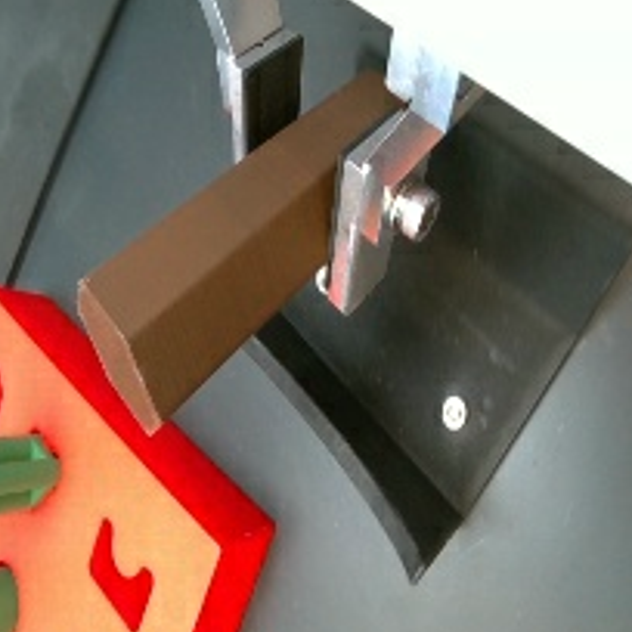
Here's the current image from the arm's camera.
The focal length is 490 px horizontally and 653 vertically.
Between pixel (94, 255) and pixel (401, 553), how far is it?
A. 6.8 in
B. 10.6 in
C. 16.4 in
B
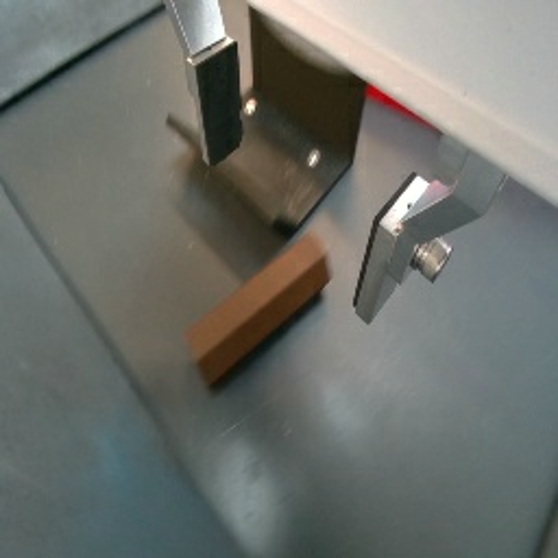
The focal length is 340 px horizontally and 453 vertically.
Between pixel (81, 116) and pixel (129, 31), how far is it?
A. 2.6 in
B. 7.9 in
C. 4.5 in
C
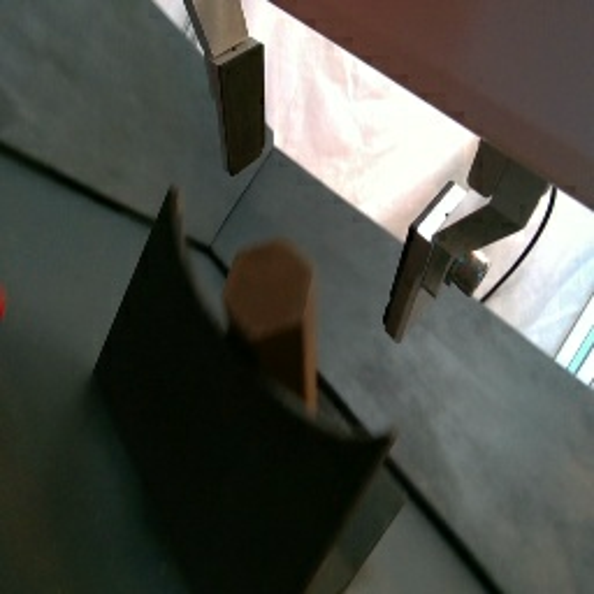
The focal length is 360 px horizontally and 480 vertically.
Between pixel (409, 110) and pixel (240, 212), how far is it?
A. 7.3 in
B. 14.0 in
B
